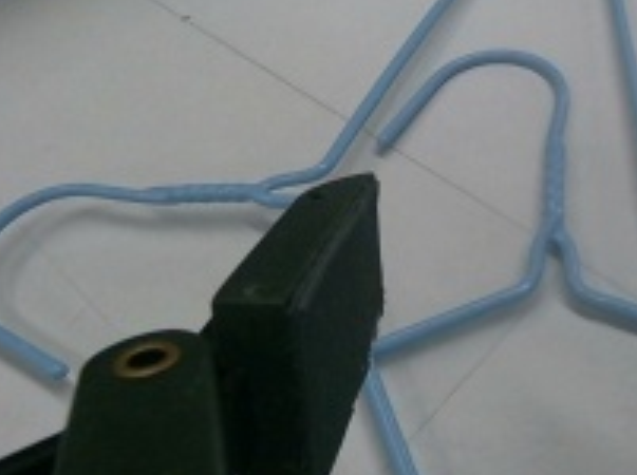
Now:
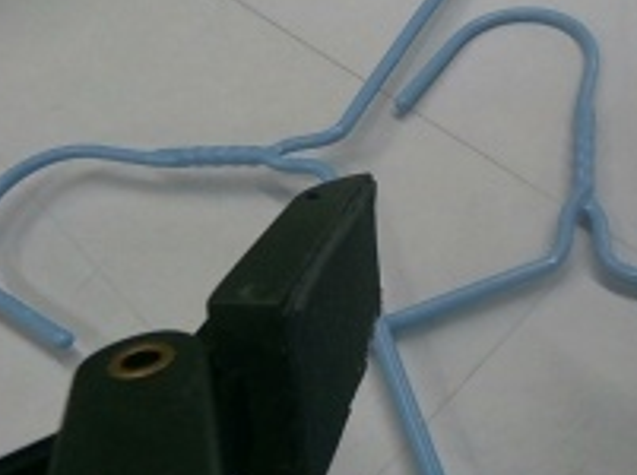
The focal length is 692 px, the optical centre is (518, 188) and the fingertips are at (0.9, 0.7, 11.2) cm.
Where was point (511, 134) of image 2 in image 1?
[486, 169]
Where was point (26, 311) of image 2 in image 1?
[21, 344]
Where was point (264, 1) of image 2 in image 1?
[251, 45]
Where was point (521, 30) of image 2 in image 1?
[494, 70]
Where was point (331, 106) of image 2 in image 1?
[315, 144]
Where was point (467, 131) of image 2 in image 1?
[444, 167]
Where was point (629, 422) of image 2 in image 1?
[596, 438]
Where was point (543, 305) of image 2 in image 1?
[517, 330]
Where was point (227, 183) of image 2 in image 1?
[216, 219]
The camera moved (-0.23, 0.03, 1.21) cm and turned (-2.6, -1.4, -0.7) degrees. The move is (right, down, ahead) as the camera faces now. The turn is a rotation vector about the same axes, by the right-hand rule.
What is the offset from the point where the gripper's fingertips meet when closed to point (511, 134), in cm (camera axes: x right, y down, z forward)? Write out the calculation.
Match in image 1: (486, 169)
Lens distortion: small
With the camera's turn undone = (486, 169) rotated by (2.6, 1.4, 0.7) degrees = (503, 137)
Disparity in x = 503 - 511 = -8 px, too small to triangulate
Depth: about 19.9 cm
Right of the camera = (x - centre x) * depth / focal length = (511 - 518) * 19.9 / 692 = -0.2 cm
Down from the camera = (y - centre y) * depth / focal length = (134 - 188) * 19.9 / 692 = -1.6 cm
From the fingertips = (right, down, depth) - fingertips = (-0.2, -1.6, 19.9) - (0.9, 0.7, 11.2) = (-1.1, -2.3, 8.7) cm
Would the fingertips close on that exact spot? no
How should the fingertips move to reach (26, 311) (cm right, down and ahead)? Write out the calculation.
Match in image 1: (21, 344)
Lens distortion: small
With the camera's turn undone = (21, 344) rotated by (2.6, 1.4, 0.7) degrees = (49, 303)
Disparity in x = 49 - 26 = 23 px
Pixels from centre = 49 - 518 = -469 px
Depth = (focal length * move right - pixels from centre * move ahead) / disparity = (692 * (-0.23) - (-469) * 1.21) / 23 = (-159.16 - (-567.49)) / 23 = 408.33 / 23 = 17.8 cm
Right of the camera = (x - centre x) * depth / focal length = (26 - 518) * 17.8 / 692 = -12.7 cm
Down from the camera = (y - centre y) * depth / focal length = (311 - 188) * 17.8 / 692 = 3.2 cm
From the fingertips = (right, down, depth) - fingertips = (-12.7, 3.2, 17.8) - (0.9, 0.7, 11.2) = (-13.6, 2.5, 6.6) cm
Would the fingertips close on that exact spot? no
